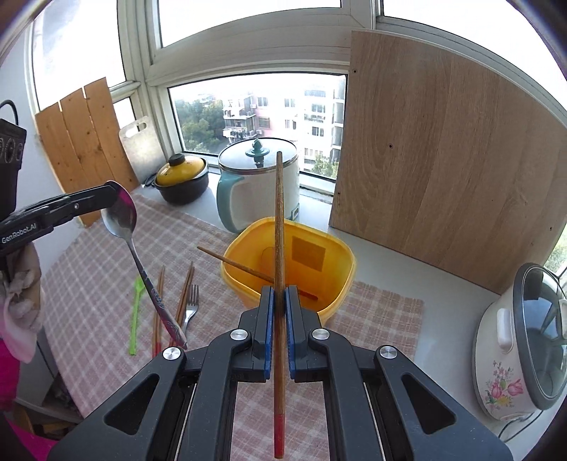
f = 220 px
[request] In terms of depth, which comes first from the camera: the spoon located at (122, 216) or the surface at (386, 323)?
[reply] The spoon located at (122, 216)
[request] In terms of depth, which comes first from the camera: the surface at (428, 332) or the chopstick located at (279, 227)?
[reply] The chopstick located at (279, 227)
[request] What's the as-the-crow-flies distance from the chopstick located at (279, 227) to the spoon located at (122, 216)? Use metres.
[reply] 0.135 m
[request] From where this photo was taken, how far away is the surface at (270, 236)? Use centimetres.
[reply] 30.5 cm
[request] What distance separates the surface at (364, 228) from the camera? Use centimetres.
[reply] 43.4 cm
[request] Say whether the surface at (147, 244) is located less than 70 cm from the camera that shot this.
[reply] Yes
